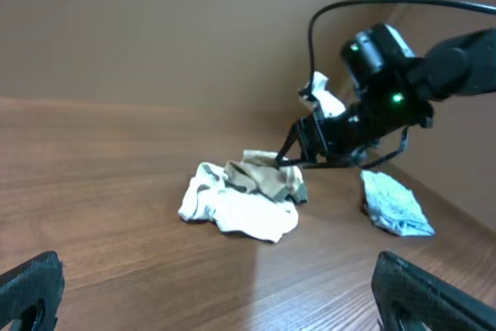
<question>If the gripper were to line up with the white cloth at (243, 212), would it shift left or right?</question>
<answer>right</answer>
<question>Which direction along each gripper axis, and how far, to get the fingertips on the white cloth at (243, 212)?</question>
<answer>right: 3.2 cm, then down: 20.7 cm, then forward: 30.7 cm</answer>
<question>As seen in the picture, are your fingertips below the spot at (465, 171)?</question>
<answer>yes</answer>
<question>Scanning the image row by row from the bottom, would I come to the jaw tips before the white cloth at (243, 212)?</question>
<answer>yes</answer>
